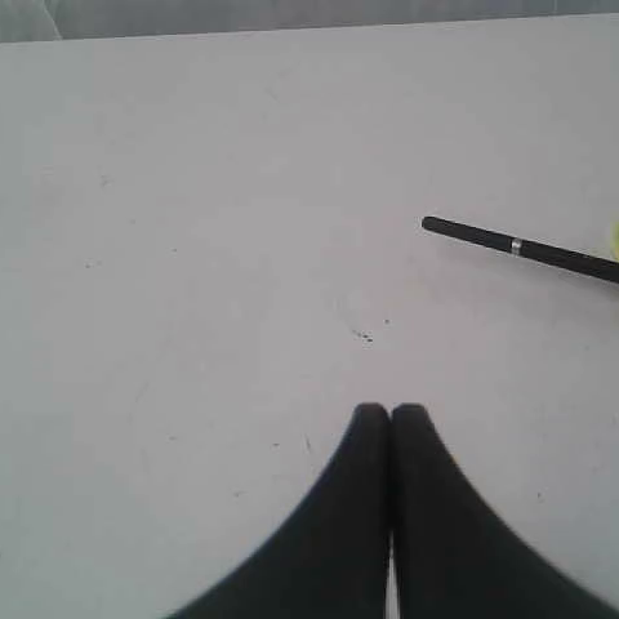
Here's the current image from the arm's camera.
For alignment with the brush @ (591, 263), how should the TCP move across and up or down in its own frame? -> It's 10.8 cm right and 3.7 cm down in the gripper's frame.
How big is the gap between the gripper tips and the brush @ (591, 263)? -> Estimated at 24.2 cm.
